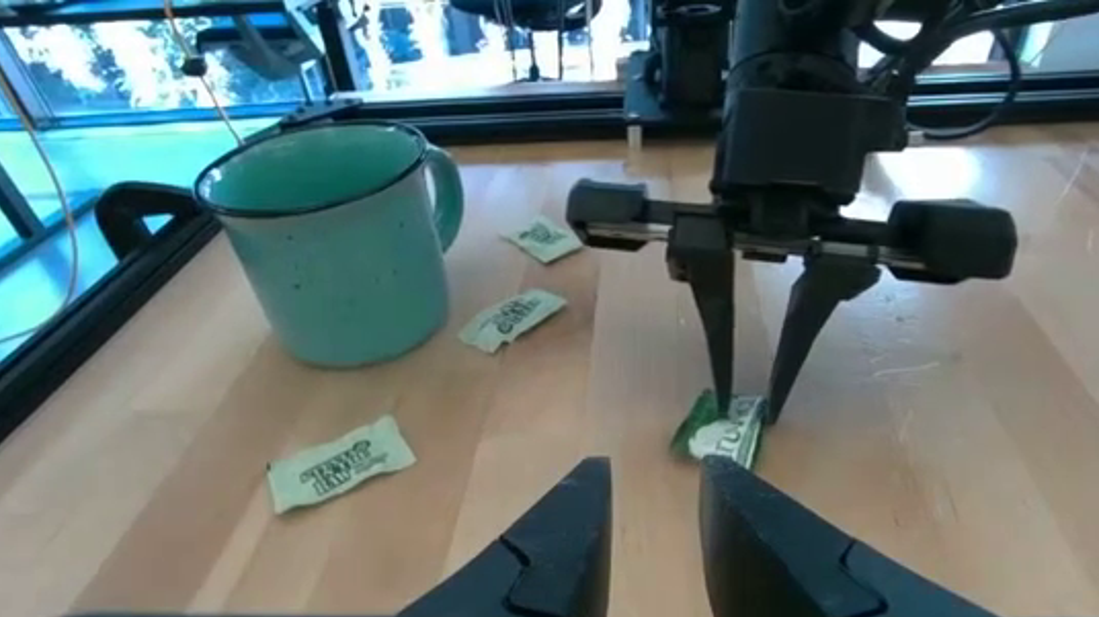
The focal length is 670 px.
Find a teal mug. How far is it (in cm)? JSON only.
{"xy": [335, 236], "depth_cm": 30.0}
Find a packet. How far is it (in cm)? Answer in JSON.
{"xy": [728, 433], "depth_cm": 29.2}
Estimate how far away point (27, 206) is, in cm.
218.4
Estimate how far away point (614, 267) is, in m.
0.41
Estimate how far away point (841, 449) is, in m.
0.28
